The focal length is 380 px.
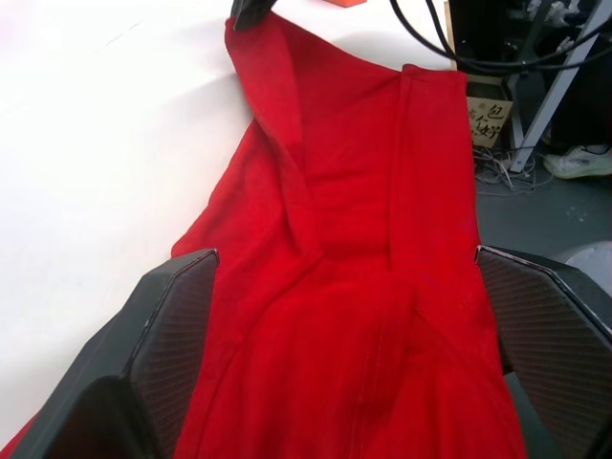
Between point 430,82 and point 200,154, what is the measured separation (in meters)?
0.223

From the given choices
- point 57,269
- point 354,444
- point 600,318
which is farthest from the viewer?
point 57,269

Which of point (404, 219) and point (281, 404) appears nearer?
point (281, 404)

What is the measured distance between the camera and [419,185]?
9.85 inches

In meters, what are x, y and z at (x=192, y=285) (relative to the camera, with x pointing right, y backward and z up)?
(-0.025, -0.081, -0.012)

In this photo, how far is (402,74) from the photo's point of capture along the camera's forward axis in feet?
1.164

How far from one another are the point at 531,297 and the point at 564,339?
1.1cm

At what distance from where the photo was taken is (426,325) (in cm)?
18.5

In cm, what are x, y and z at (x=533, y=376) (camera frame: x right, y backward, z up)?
(4.7, -7.6, -3.0)

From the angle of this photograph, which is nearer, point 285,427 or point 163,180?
point 285,427

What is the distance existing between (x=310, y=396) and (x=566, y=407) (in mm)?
112

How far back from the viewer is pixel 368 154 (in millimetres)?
282

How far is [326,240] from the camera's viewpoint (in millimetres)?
223

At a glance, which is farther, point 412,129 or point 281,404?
point 412,129

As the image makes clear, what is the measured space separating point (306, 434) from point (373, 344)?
48 millimetres

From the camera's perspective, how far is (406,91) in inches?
13.11

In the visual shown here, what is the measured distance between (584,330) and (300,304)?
138 millimetres

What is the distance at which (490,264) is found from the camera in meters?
0.096

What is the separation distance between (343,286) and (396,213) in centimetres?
6.5

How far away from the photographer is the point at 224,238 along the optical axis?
219 mm

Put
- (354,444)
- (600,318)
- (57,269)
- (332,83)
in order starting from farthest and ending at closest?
(332,83) → (57,269) → (354,444) → (600,318)

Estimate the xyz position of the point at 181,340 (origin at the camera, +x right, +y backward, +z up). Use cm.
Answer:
(-2.4, -7.3, -2.2)

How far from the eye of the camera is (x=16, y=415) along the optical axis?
0.515ft
